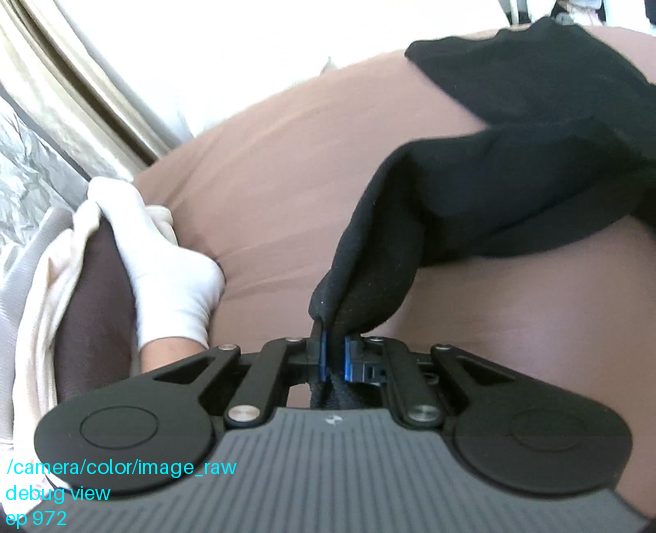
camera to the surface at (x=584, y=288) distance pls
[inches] 6.6 inches
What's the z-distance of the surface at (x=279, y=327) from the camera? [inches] 9.3 inches
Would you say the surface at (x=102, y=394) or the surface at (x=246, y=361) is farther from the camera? the surface at (x=246, y=361)
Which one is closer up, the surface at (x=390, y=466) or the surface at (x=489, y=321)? the surface at (x=390, y=466)
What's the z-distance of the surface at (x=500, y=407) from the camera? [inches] 2.4 inches
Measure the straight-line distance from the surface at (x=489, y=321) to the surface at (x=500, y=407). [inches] 5.8 inches
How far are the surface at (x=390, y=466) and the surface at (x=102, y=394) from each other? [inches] 2.9 inches
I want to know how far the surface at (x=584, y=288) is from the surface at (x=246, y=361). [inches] 8.9 inches
